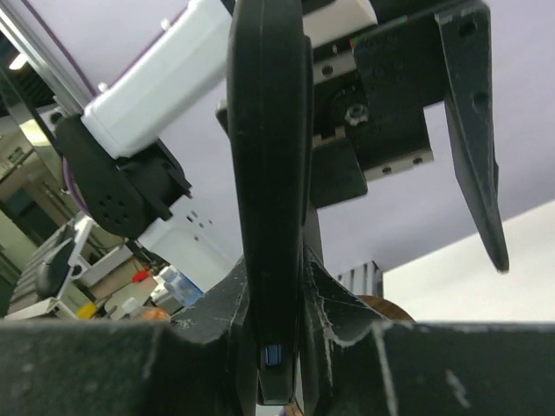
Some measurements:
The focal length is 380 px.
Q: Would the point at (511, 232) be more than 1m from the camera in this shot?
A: No.
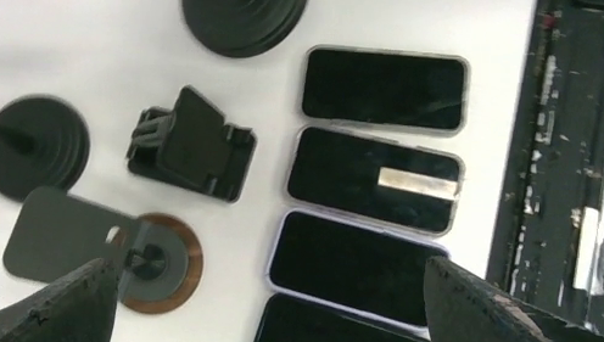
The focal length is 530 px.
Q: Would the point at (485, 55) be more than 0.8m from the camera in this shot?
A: No.
